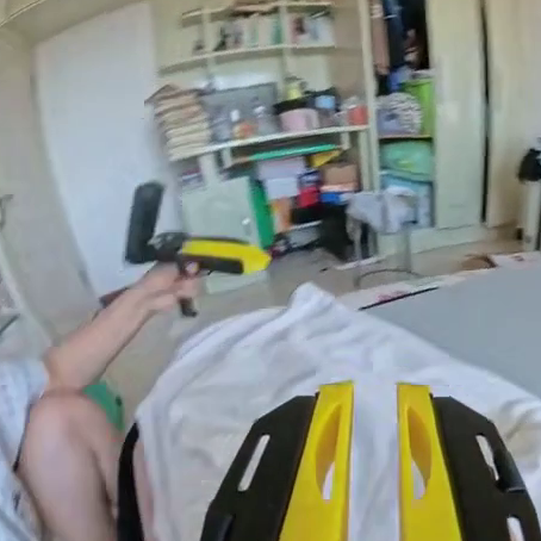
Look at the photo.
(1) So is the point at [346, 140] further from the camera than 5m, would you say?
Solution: no
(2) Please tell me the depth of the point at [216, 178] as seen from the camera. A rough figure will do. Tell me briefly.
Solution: The depth at the point at [216, 178] is 2.2m.
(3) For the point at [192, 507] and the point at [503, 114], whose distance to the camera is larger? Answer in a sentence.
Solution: Comparing how far the point at [192, 507] and the point at [503, 114] are from the camera, the farther is the point at [503, 114].
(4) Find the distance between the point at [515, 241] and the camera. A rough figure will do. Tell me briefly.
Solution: The point at [515, 241] sits 2.4m from the camera.
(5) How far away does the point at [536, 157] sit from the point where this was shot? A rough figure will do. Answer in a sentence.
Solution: The range from the camera to the point at [536, 157] is 1.6m.
